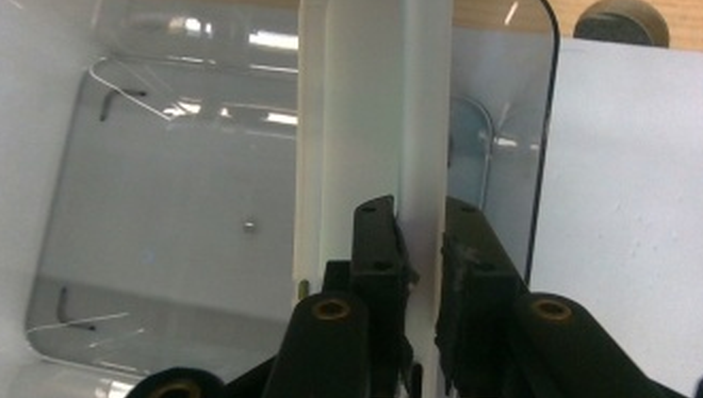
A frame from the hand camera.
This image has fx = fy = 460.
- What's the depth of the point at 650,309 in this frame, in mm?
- approximately 207 mm
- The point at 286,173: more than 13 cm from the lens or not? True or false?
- true
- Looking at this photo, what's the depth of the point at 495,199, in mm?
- approximately 222 mm
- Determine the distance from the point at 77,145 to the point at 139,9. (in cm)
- approximately 8.1 cm
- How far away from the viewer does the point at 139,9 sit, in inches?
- approximately 10.2 in
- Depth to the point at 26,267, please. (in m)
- approximately 0.247 m
